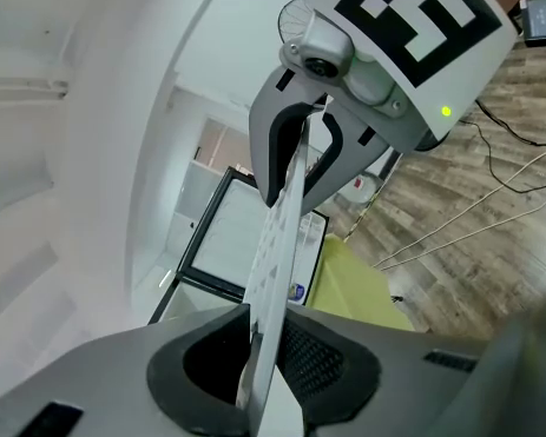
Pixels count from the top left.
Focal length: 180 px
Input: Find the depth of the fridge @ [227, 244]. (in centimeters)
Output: Measured from the camera, the fridge @ [227, 244] is 57.1 cm away.
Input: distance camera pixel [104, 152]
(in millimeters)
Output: Pixel [104, 152] sits 1337 mm from the camera.
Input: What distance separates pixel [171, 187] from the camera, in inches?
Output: In camera coordinates, pixel [171, 187] has a depth of 127.7 in.
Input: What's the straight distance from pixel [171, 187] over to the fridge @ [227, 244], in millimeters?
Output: The Euclidean distance from pixel [171, 187] to the fridge @ [227, 244] measures 3352 mm.
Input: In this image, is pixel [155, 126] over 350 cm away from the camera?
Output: No.
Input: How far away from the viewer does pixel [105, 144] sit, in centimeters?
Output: From the viewpoint of this photo, pixel [105, 144] is 130.3 cm away.
